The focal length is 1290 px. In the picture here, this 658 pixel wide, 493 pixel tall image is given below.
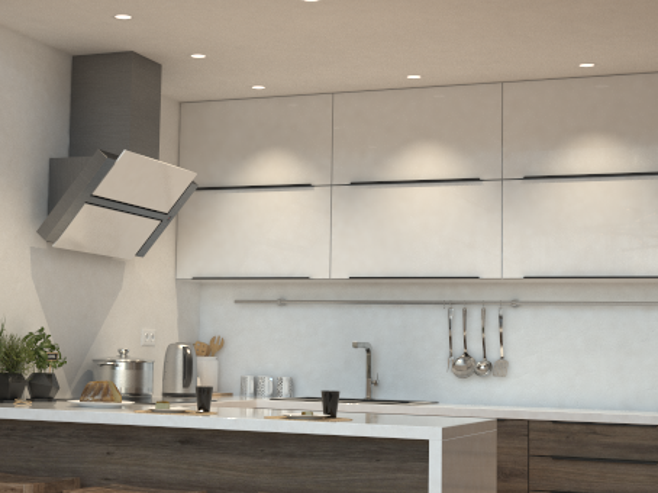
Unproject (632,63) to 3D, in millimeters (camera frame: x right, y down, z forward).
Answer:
(1349, -819, 5846)

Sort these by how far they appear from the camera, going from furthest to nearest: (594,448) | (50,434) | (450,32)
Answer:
1. (594,448)
2. (450,32)
3. (50,434)

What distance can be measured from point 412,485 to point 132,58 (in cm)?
241

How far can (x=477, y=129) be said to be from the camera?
6.27m

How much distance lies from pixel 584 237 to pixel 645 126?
1.88 feet

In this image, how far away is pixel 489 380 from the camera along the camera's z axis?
6.47 m

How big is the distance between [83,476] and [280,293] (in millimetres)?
2322

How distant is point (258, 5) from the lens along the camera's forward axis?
194 inches

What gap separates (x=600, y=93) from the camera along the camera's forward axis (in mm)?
6092

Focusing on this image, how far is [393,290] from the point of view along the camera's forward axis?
21.9 ft

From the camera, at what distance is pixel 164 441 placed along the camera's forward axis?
15.2 ft

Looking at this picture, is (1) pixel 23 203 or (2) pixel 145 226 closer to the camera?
(1) pixel 23 203

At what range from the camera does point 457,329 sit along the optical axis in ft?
21.5

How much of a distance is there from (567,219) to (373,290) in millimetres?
1133

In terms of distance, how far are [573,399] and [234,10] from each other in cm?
262

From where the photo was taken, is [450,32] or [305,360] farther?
[305,360]

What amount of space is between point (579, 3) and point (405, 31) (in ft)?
2.46

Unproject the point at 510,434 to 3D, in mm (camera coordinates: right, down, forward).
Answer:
(806, 836, 5823)

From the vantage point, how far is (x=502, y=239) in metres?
6.20

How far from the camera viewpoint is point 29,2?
489cm

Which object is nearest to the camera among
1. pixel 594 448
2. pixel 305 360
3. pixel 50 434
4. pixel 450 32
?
pixel 50 434

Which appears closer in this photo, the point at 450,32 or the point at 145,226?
the point at 450,32

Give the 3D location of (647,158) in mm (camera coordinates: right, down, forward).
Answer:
(1447, -402, 5995)
